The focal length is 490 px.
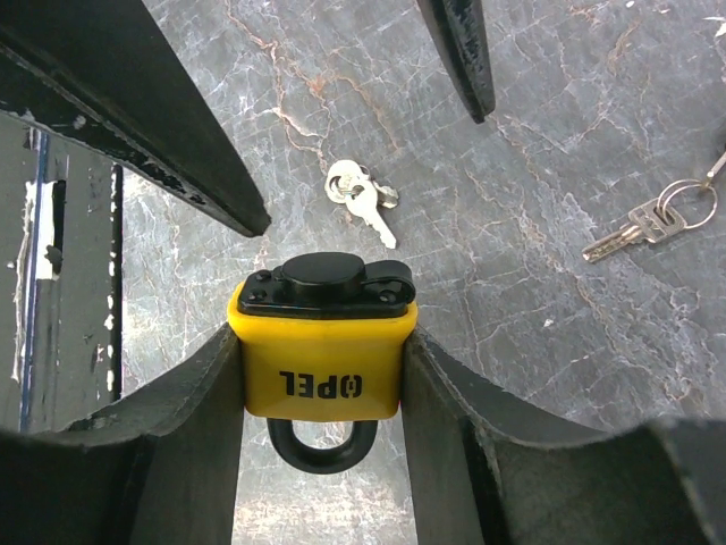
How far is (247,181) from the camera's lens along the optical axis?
0.397 ft

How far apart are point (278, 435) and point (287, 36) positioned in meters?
0.250

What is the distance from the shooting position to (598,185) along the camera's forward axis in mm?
231

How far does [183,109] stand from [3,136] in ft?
1.060

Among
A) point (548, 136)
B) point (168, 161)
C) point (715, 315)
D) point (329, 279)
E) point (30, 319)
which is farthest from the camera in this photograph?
point (30, 319)

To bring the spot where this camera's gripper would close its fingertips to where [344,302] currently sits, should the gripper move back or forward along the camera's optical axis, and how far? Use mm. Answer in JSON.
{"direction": "back", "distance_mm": 24}

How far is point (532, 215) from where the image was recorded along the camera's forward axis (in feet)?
0.769

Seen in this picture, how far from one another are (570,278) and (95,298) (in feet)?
0.850

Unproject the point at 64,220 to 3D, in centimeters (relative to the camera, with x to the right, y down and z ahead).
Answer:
(-19.5, -3.4, 30.6)

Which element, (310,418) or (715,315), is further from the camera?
(715,315)

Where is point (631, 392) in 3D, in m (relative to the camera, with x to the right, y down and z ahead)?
(0.109, 0.049, 0.206)

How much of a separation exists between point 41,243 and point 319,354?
26.9cm

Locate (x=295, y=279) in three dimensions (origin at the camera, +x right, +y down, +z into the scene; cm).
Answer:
(-1.7, 0.2, 12.5)

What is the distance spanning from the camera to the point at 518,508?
0.188ft

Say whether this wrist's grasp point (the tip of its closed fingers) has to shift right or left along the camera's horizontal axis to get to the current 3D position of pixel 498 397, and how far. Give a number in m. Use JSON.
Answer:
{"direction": "right", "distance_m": 0.036}

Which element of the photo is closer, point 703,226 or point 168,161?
point 168,161

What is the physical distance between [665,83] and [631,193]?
57mm

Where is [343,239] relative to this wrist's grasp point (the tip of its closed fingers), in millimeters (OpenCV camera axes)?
(1, -35, 105)

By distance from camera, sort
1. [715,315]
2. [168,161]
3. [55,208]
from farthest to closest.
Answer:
[55,208] → [715,315] → [168,161]

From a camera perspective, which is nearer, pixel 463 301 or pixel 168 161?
pixel 168 161

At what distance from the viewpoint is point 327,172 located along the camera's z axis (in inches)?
10.52

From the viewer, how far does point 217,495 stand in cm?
9.7

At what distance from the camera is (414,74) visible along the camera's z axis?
0.270 m

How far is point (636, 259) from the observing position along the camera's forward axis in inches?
8.60

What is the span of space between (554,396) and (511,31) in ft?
0.612

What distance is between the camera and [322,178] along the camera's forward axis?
267 millimetres

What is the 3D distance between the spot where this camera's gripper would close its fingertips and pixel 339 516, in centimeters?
11.6
